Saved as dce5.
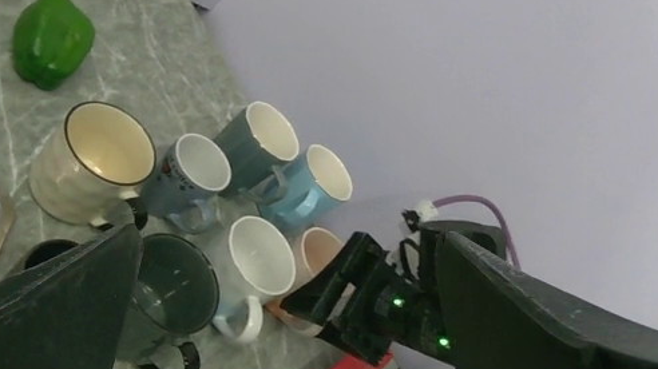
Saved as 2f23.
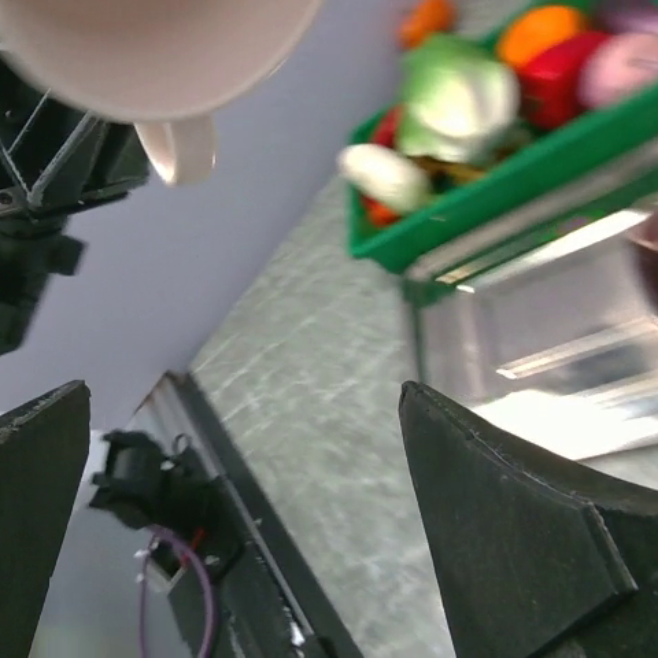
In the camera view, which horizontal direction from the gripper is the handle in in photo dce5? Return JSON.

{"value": "left"}

